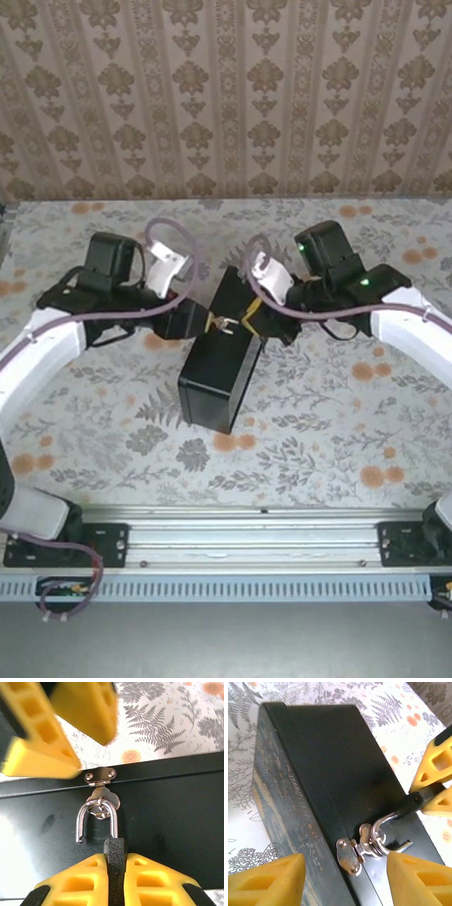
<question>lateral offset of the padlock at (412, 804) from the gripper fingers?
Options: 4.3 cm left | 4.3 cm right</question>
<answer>4.3 cm right</answer>
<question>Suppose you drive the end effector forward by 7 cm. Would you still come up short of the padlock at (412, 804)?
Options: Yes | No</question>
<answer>No</answer>
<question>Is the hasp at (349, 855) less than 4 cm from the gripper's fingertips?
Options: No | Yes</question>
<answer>Yes</answer>
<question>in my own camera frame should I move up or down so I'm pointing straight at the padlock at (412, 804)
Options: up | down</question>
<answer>up</answer>
